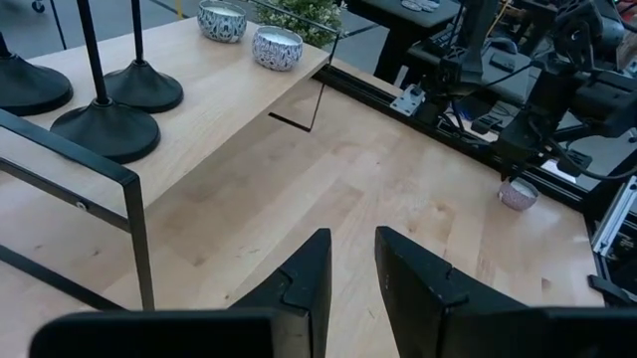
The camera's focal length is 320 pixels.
The distance from the camera to pixel [106, 290] comes out to 29.7 centimeters.
The camera depth at pixel [350, 161] is 55.5 centimeters.
The depth of pixel [229, 288] is 33.1 centimeters.
The z-distance from the camera to pixel [215, 144] is 26.5 centimeters.
The image puts pixel [612, 76] at a depth of 41.7 centimeters.
Between pixel [506, 175] and pixel [130, 239], the one lying at greater depth is pixel [506, 175].
